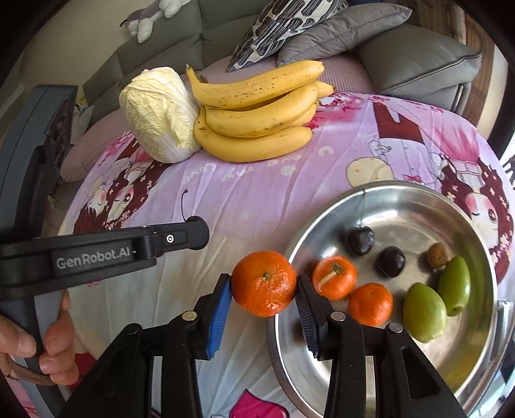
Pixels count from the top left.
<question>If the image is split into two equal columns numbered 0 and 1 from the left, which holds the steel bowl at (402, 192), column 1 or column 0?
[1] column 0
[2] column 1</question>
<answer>2</answer>
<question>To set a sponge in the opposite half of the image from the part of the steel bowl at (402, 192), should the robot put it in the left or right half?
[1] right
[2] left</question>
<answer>2</answer>
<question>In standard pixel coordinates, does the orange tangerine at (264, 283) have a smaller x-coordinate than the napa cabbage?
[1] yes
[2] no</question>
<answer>2</answer>
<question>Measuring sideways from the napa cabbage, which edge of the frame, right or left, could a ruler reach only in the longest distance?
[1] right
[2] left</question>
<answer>1</answer>
